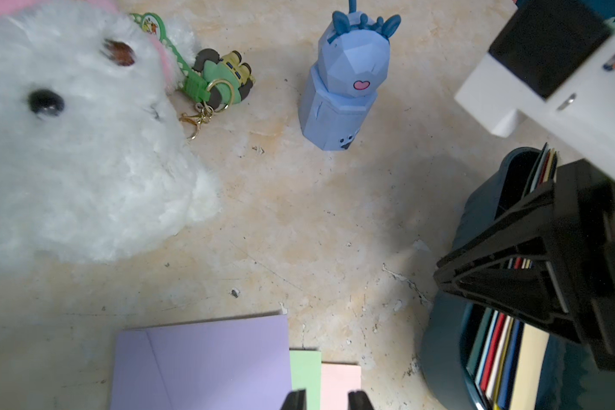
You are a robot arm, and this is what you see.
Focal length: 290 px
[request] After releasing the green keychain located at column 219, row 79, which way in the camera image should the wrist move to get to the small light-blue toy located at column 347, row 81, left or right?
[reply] Right.
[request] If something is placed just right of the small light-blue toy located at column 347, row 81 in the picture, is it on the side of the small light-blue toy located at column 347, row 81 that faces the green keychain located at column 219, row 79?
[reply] No.
